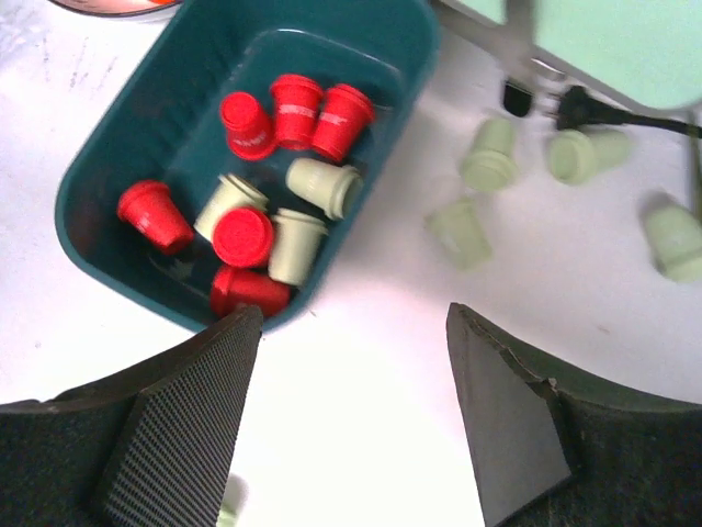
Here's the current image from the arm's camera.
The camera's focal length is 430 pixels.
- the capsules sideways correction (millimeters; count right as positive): -57
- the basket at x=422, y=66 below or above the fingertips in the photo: above
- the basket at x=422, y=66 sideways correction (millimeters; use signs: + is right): +47
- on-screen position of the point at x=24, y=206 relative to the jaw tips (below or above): above
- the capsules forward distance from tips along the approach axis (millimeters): 88
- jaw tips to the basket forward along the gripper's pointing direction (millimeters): 179
